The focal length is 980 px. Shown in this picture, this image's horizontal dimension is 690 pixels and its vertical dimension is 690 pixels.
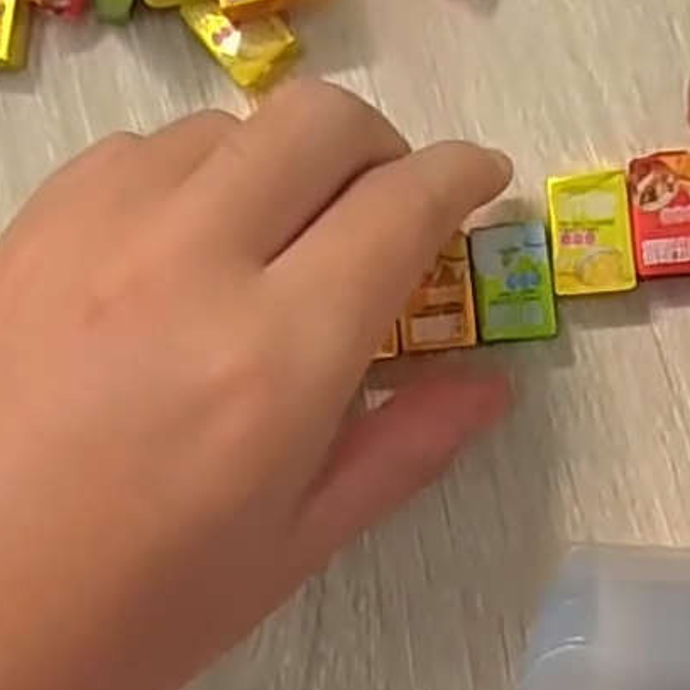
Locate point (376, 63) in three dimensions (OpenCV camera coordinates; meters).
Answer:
(0.007, -0.065, 0.226)

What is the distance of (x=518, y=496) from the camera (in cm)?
21.4

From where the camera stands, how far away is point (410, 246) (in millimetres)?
166

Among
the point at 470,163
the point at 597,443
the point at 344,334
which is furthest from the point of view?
the point at 597,443

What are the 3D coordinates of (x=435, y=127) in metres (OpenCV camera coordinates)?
(0.021, -0.049, 0.221)

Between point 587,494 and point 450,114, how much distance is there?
0.297 feet

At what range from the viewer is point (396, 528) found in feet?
0.729

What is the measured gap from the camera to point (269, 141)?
0.542ft

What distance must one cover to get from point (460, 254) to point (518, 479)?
0.168 feet

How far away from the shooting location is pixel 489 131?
0.718ft

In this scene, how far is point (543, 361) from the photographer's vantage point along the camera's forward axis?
0.214 m

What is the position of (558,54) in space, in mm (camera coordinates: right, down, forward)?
(48, -65, 215)

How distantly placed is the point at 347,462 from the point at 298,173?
56 mm

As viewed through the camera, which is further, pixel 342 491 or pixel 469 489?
pixel 469 489

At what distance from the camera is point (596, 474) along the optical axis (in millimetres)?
210

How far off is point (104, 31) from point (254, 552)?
0.468 feet

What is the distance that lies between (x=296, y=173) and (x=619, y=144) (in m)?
0.084

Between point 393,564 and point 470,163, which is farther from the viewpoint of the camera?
point 393,564

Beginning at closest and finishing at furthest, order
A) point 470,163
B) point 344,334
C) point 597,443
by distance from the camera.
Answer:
point 344,334 → point 470,163 → point 597,443

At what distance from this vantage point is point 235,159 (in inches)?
6.53

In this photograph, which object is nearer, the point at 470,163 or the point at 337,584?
the point at 470,163

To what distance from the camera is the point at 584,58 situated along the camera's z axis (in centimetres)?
21.4

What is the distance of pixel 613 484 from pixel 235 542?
0.296ft
